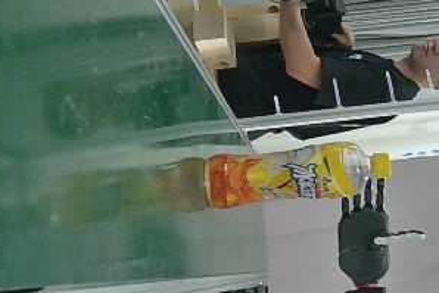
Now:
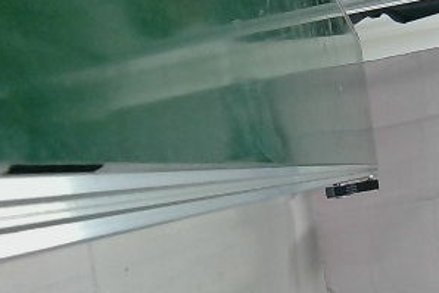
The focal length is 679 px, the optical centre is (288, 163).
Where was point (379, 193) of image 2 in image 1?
out of view
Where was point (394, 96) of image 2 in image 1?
[288, 208]
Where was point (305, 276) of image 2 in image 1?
out of view
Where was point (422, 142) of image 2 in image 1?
[311, 252]
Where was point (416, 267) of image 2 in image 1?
out of view
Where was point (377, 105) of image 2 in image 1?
[272, 215]
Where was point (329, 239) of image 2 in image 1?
out of view
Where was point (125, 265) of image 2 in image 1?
out of view
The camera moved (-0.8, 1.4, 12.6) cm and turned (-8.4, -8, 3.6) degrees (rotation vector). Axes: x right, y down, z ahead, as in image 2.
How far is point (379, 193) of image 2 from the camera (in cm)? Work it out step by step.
Same point in image 1: out of view, so can't triangulate
Depth by eye ≈ 172.3 cm
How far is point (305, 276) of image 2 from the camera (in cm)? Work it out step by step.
Same point in image 1: out of view, so can't triangulate
Depth by eye ≈ 152.0 cm
